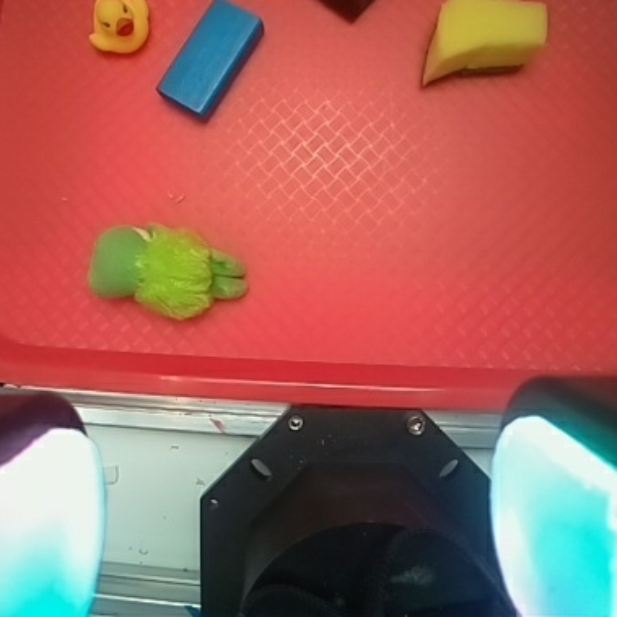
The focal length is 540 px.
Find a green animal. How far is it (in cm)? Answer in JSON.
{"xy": [168, 271], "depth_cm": 29.9}
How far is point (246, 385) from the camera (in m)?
0.296
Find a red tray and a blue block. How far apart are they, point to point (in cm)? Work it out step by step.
Red tray: at (433, 243), depth ~ 32.0 cm
Blue block: at (212, 59), depth ~ 32.1 cm
Gap across the image ~ 17.2 cm
Depth gap = 32.1 - 32.0 = 0.1 cm
Total distance = sqrt(gap across the image**2 + depth gap**2) = sqrt(17.2**2 + 0.1**2) = 17.2 cm
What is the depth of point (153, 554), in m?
0.312
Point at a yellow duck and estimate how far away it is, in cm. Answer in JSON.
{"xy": [119, 21], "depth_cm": 32.5}
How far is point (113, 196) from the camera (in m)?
0.324
